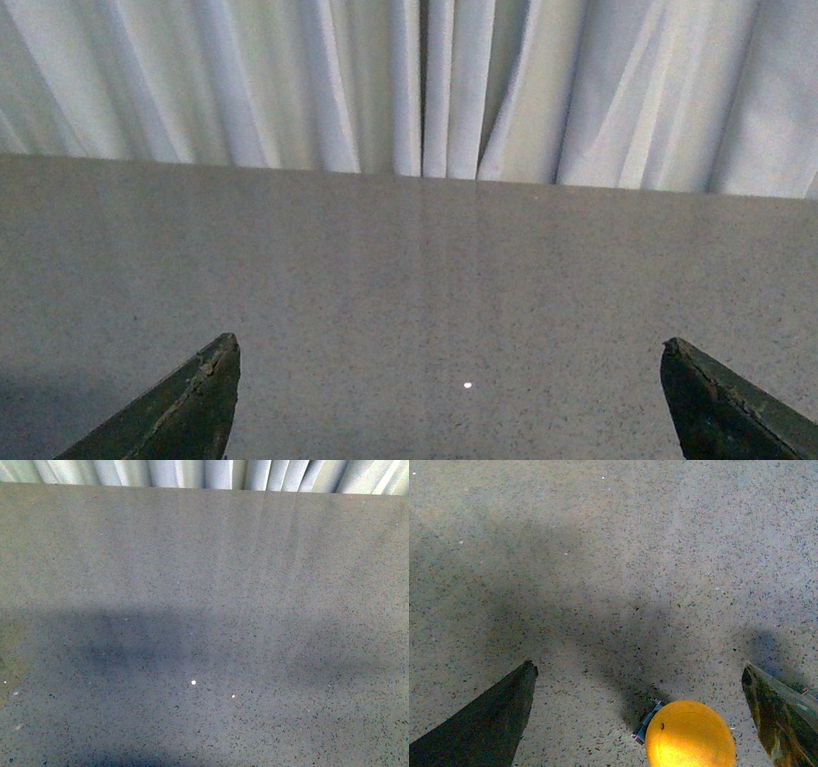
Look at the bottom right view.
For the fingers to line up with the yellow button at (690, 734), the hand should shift 2.4 cm right.
